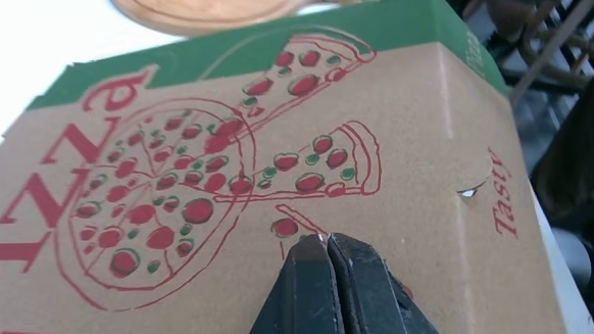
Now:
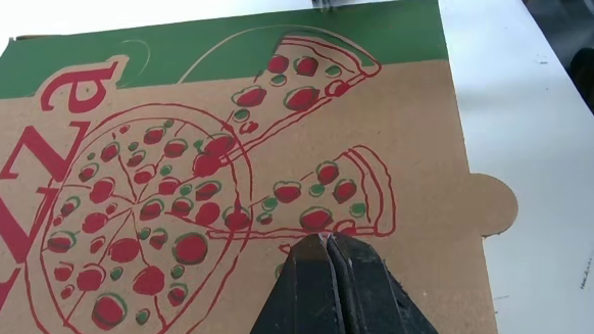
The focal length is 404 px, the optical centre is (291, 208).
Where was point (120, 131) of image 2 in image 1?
[145, 122]
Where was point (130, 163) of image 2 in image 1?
[151, 146]
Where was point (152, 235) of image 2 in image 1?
[166, 201]
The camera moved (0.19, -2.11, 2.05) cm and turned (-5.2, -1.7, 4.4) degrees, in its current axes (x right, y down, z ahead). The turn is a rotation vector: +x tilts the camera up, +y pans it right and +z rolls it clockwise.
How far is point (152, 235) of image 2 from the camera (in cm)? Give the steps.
Match in image 1: (166, 201)
Lens distortion: small
With the camera's turn undone = (166, 201) rotated by (5.2, 1.7, -4.4) degrees = (177, 174)
Disparity in y = 174 - 235 = -61 px
Pixels from centre = 174 - 208 = -34 px
Depth = (focal length × move down - pixels from centre × move ahead) / disparity = (404 × (-2.11) - (-34) × 2.05) / (-61) = (-852.44 - (-69.7)) / (-61) = -782.74 / (-61) = 12.8 cm
